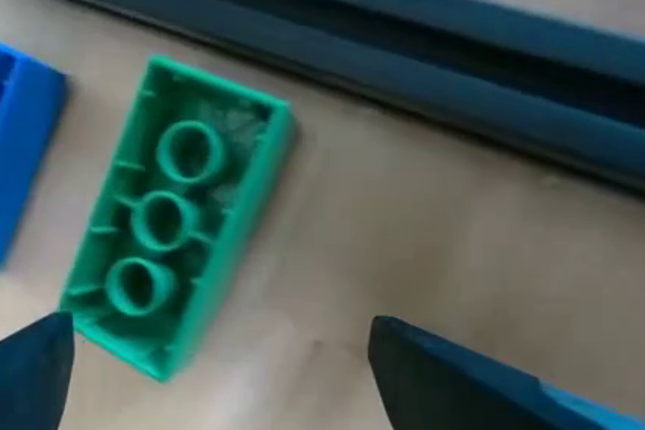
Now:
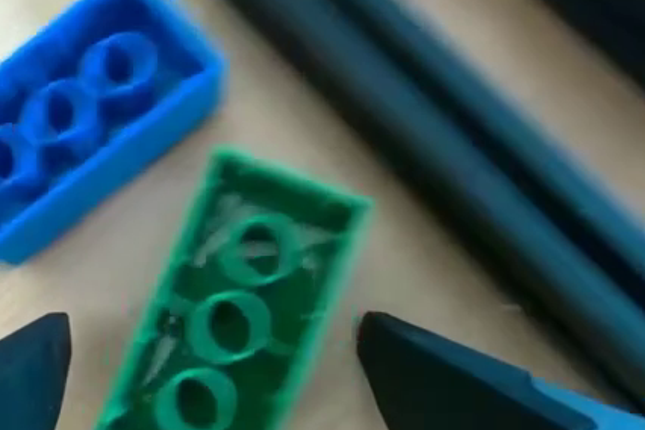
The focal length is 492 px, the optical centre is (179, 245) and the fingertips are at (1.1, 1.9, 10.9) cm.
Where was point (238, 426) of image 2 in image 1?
[171, 303]
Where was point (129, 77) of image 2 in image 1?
out of view
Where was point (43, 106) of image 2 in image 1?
out of view
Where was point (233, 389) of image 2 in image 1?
[169, 273]
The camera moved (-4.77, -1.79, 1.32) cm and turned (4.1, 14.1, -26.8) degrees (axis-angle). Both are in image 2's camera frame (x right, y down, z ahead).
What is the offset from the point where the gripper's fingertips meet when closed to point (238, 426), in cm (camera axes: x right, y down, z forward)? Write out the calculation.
Same point in image 1: (171, 303)
Lens distortion: small
With the camera's turn undone = (171, 303) rotated by (-4.1, -14.1, 26.8) degrees = (15, 302)
Parallax in x = 15 - 238 = -223 px
Pixels from centre = 15 - 179 = -164 px
Depth = (focal length * move right - pixels from centre * move ahead) / parallax = (492 * (-4.77) - (-164) * 1.32) / (-223) = (-2346.84 - (-216.48)) / (-223) = -2130.36 / (-223) = 9.6 cm
Right of the camera = (x - centre x) * depth / focal length = (238 - 179) * 9.6 / 492 = 1.2 cm
Down from the camera = (y - centre y) * depth / focal length = (426 - 245) * 9.6 / 492 = 3.5 cm
From the fingertips = (right, down, depth) - fingertips = (1.2, 3.5, 9.6) - (1.1, 1.9, 10.9) = (0.1, 1.6, -1.3) cm
Between the fingers? maybe
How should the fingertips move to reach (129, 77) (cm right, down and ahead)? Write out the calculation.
Same point in image 1: out of view, so can't triangulate
Depth: about 11.1 cm
Right of the camera = (x - centre x) * depth / focal length = (129 - 179) * 11.1 / 492 = -1.1 cm
Down from the camera = (y - centre y) * depth / focal length = (77 - 245) * 11.1 / 492 = -3.8 cm
From the fingertips = (right, down, depth) - fingertips = (-1.1, -3.8, 11.1) - (1.1, 1.9, 10.9) = (-2.2, -5.7, 0.2) cm
Between the fingers? no
